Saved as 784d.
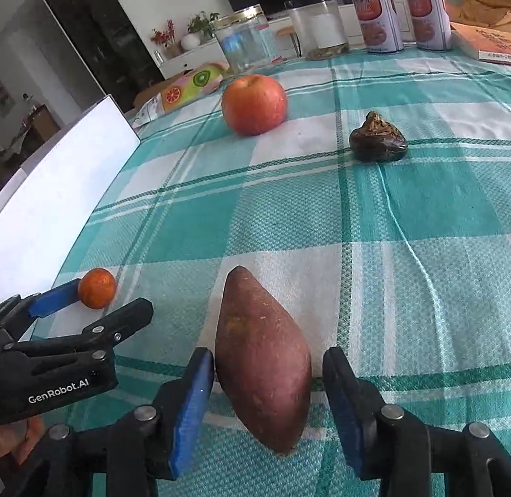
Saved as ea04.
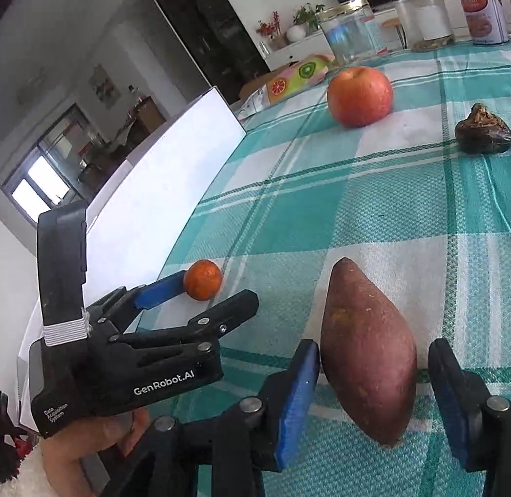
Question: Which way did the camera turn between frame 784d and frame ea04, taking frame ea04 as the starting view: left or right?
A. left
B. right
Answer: B. right

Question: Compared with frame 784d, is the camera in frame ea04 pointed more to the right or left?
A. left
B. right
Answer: A. left

